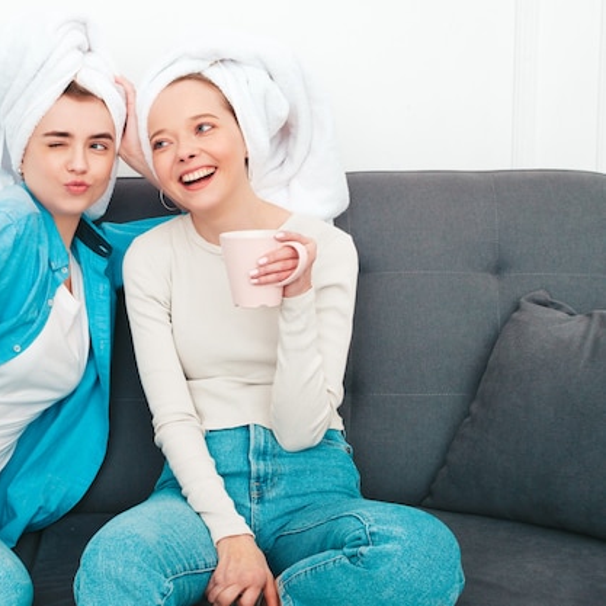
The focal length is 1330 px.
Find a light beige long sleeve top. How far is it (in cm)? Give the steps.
Pixel: (234, 352)
Opposite edges: (217, 541), (292, 215)
Span in pixels = √((292 − 217)² + (541 − 215)²) = 335 px
Physical span ≈ 46.6 cm
Depth = focal length × physical span ÷ span in pixels = 1330 × 46.6 ÷ 335 = 185.0 cm
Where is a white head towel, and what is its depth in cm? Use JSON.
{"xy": [26, 99], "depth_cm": 185.3}
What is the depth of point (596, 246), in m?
1.992
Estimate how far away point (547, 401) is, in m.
1.839
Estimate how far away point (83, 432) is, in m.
1.972
